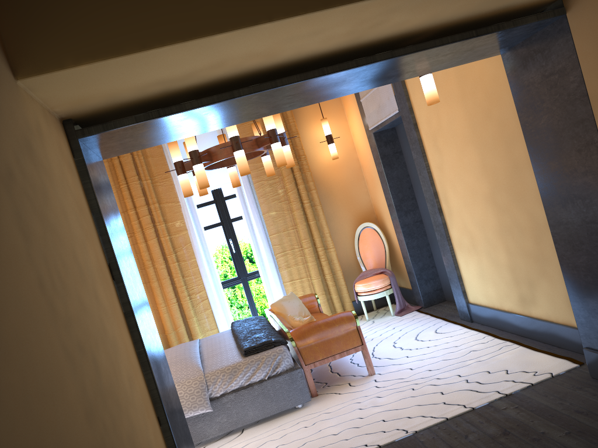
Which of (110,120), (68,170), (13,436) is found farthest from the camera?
(110,120)

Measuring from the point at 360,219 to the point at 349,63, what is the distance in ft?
14.8

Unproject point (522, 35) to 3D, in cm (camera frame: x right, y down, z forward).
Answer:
(122, -109, 283)

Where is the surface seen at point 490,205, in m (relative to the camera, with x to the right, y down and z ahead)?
(1.56, -0.24, 4.22)

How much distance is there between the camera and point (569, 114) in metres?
2.81

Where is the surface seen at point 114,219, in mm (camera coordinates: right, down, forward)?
(-891, -74, 2503)

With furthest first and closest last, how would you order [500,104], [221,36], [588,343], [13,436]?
[500,104]
[588,343]
[221,36]
[13,436]

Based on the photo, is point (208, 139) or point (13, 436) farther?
point (208, 139)

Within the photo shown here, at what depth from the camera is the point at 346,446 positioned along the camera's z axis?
3.33 meters

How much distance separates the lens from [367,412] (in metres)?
3.74

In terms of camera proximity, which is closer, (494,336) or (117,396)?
(117,396)

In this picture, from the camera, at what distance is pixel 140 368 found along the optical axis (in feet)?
7.20

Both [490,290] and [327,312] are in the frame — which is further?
[327,312]

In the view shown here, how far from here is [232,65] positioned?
2122 mm

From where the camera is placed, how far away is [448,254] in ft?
16.8

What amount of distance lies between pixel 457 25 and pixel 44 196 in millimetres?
2066

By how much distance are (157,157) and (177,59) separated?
14.9 ft

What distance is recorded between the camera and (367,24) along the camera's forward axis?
213 cm

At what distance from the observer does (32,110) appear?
173cm

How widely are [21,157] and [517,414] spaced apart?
2.96 metres

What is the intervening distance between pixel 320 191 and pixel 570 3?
433 cm

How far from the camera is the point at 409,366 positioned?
4.40 m

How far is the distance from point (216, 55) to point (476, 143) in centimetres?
279
